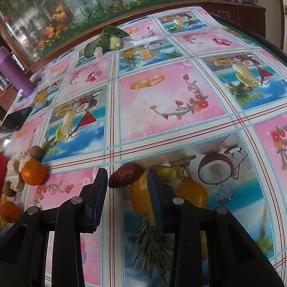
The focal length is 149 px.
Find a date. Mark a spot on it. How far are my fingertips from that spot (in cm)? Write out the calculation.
Where the fingertips would meet: pixel (126, 175), depth: about 12.9 cm
Date: pixel (124, 175), depth: about 12.4 cm
Forward = object depth - fingertip depth = 12.4 - 12.9 = -0.5 cm
Right of the fingertips: about -0.2 cm
Down from the fingertips: about -0.1 cm
Total distance = sqrt(forward^2 + right^2 + down^2) = sqrt((-0.5)^2 + (-0.2)^2 + (-0.1)^2) = 0.5 cm
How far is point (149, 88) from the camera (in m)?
0.200
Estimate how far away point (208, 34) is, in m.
0.254
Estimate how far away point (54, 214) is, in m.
0.070
